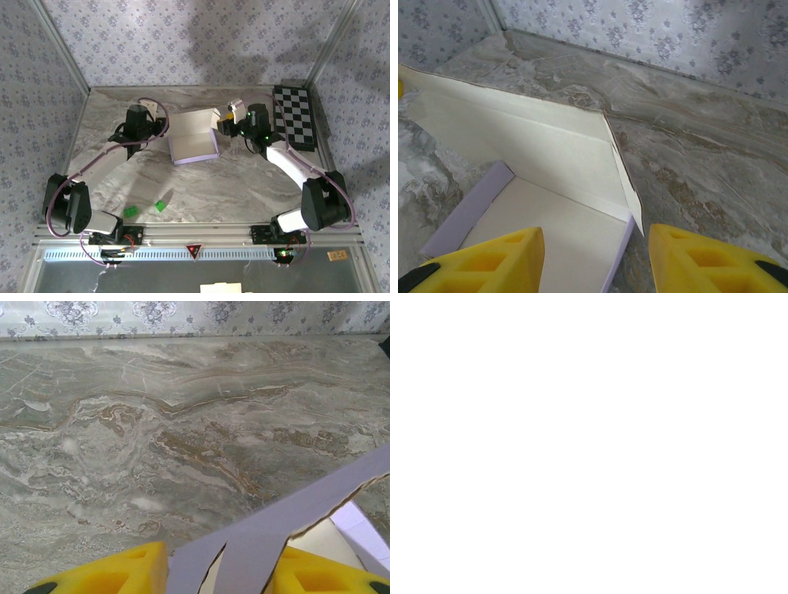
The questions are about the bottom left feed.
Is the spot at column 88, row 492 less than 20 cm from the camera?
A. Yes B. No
B
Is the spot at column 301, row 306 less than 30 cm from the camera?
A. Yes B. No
B
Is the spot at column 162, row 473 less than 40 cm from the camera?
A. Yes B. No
A
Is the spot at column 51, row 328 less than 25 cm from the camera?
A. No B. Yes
A
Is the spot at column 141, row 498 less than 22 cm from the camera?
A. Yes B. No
B
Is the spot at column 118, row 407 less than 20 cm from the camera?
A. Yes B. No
B
